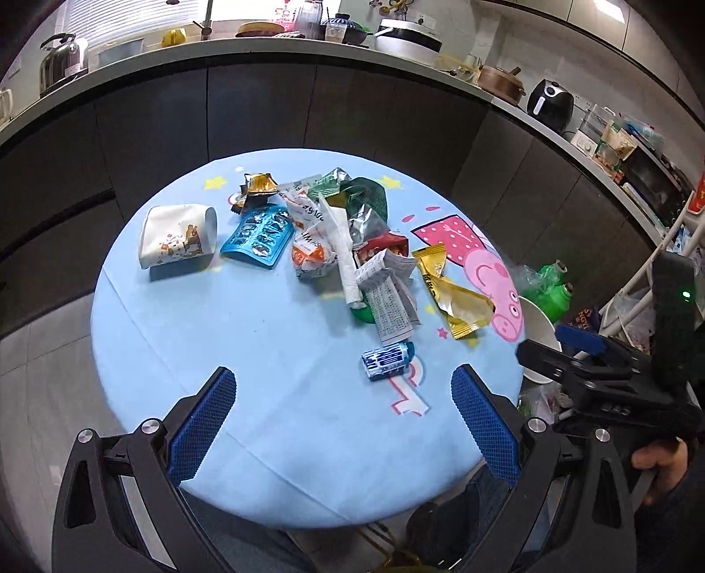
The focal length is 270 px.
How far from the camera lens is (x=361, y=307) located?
0.256m

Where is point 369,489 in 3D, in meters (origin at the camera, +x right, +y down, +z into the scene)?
(0.018, 0.145, 0.166)

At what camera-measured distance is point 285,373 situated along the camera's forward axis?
0.703ft

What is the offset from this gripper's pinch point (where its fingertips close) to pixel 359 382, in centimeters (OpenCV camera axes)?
(1.2, 3.8, 9.2)

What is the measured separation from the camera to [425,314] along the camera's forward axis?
282 millimetres

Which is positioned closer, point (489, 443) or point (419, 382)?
point (489, 443)

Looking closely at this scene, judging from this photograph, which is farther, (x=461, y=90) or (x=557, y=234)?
(x=557, y=234)

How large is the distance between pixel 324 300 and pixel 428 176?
134.9 cm

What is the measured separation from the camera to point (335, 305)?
0.877ft

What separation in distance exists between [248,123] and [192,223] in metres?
0.663

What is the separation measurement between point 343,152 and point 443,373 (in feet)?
3.192

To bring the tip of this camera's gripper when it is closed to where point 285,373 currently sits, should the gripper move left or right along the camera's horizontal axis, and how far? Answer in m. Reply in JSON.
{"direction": "left", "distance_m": 0.050}

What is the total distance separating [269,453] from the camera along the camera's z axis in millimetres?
170

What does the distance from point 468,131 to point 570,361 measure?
150.5cm

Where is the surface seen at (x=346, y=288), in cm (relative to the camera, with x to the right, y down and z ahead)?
(0.1, -0.7, 23.4)

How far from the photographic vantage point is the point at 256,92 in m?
0.607

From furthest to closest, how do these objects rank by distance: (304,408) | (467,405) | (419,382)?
(419,382) > (304,408) > (467,405)

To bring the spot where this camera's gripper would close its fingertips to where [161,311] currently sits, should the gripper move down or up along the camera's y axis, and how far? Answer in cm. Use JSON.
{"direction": "up", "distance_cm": 2.0}

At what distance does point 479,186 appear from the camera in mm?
1355

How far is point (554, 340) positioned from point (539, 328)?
49mm

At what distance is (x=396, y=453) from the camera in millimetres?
187

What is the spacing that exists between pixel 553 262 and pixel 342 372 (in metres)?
1.414

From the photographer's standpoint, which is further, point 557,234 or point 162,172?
point 557,234

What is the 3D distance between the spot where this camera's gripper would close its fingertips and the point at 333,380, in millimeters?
95

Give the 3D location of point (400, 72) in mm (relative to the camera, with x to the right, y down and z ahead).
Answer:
(205, -845, 745)

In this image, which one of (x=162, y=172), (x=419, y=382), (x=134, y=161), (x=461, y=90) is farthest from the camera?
(x=461, y=90)

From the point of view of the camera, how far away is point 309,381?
0.703 feet
